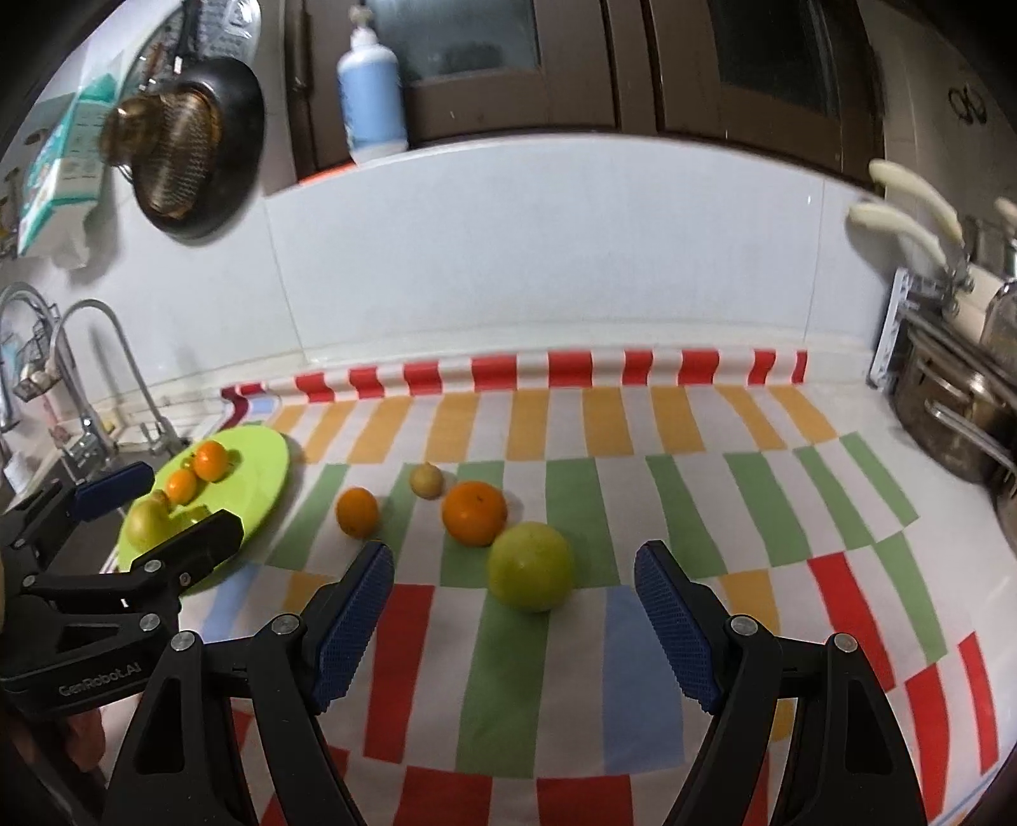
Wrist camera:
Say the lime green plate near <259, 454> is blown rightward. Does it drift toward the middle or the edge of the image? The middle
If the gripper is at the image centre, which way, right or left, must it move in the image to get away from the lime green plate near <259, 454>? Right
